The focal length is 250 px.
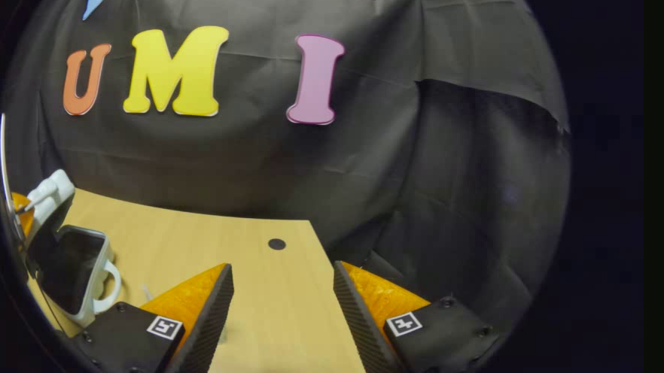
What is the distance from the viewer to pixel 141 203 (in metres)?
0.649

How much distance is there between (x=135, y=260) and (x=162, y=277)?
0.104 meters

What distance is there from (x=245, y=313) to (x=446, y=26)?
126.0cm

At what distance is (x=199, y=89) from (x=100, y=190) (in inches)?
24.35

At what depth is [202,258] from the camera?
520 mm

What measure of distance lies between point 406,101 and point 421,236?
1.980ft

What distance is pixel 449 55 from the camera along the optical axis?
0.716 m

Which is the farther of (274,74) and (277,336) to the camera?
(274,74)

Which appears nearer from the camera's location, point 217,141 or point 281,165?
point 217,141

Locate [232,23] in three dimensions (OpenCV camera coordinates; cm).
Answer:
(-27.7, -56.3, 51.1)

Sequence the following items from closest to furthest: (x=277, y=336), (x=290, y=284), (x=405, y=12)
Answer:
(x=277, y=336) < (x=290, y=284) < (x=405, y=12)

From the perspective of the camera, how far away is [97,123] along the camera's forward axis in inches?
19.37

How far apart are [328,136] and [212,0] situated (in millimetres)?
671

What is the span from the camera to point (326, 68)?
25.92 inches

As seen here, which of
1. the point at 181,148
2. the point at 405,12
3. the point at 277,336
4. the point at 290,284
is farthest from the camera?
the point at 405,12

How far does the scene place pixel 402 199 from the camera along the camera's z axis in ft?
3.185

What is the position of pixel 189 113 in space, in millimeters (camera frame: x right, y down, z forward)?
(-410, -240, 569)

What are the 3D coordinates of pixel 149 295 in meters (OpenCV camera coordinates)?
(-0.364, 0.289, 0.343)

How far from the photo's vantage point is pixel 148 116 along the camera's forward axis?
0.535 meters

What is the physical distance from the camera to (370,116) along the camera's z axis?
31.61 inches

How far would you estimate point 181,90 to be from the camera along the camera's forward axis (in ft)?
1.762

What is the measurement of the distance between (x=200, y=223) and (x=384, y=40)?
98.7 cm

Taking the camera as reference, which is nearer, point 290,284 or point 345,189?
point 290,284
